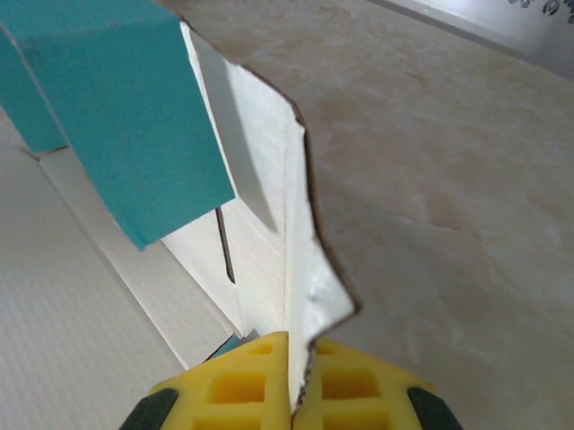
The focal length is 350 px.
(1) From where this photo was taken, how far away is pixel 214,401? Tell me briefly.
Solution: I'd say 6.3 cm.
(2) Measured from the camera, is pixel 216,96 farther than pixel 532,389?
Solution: no
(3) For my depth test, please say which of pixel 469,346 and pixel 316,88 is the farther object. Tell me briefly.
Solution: Pixel 316,88 is further away.
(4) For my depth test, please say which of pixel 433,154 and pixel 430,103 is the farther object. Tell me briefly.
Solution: Pixel 430,103, it's more distant.
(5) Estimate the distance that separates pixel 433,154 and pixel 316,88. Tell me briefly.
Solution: Just about 11.9 cm.
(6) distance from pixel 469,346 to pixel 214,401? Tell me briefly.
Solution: I get 16.1 cm.
